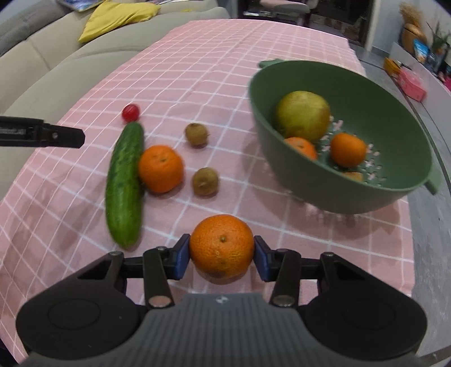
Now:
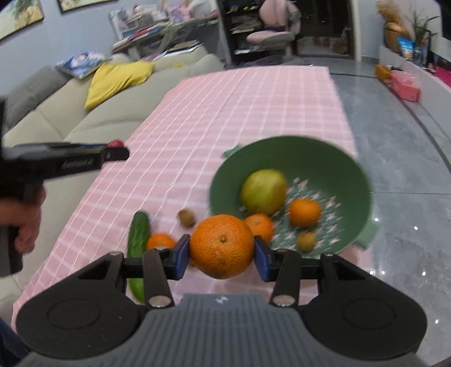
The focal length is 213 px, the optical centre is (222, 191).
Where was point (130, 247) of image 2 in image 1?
[116, 162]
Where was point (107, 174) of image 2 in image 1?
[95, 94]
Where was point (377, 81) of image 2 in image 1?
[383, 72]
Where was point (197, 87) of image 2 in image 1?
[208, 27]
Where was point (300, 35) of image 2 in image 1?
[315, 11]
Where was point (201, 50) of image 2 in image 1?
[212, 1]
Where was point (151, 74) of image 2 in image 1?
[156, 15]
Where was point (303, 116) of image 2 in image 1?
hidden
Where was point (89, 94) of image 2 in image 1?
[86, 28]
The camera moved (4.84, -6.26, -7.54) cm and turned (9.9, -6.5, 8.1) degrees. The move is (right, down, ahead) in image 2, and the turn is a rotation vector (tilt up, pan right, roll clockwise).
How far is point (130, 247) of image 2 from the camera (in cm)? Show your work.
In image 1: (116, 162)
Lens distortion: too large to triangulate
Depth ≈ 28.2 cm
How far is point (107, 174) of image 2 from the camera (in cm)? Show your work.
In image 1: (95, 94)
Lens distortion: too large to triangulate
Depth ≈ 50.6 cm
